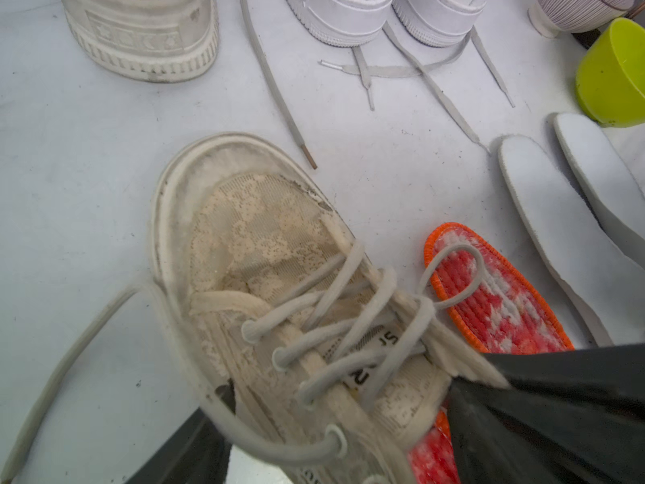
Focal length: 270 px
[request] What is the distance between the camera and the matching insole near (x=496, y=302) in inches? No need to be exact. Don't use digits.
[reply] eight inches
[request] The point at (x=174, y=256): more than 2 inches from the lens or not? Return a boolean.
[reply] true
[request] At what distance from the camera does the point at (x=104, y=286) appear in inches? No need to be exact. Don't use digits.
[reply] five inches
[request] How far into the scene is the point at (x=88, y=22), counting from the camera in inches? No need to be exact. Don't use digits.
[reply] six inches
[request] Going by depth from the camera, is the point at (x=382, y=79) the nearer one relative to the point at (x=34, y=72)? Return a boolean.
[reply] false
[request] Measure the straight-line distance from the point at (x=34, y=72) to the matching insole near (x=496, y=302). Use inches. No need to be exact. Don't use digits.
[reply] twelve inches
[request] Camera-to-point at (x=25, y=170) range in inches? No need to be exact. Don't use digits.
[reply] six inches
